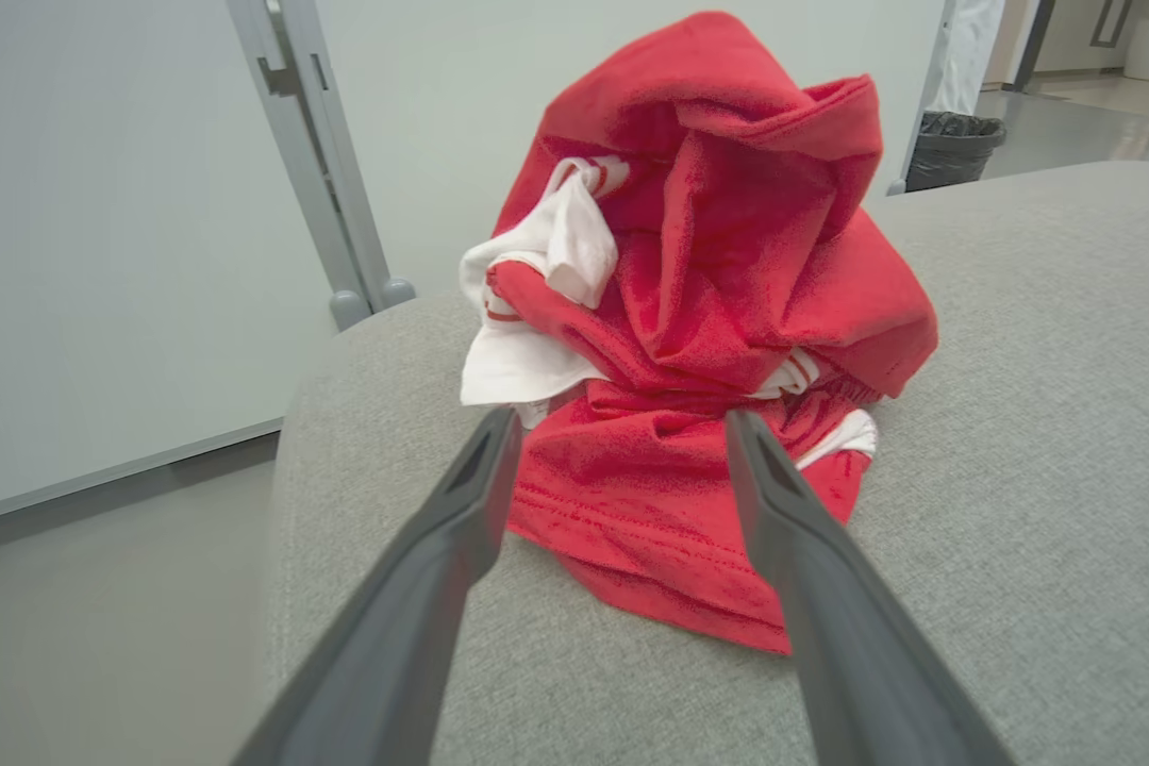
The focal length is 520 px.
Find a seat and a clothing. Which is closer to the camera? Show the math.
Seat: pixel (1039, 426), depth ~ 22.9 cm
Clothing: pixel (699, 320), depth ~ 17.2 cm
Depths: 17.2 < 22.9
Closer: clothing
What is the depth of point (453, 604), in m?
0.076
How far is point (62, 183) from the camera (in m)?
0.494
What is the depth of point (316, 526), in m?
0.240
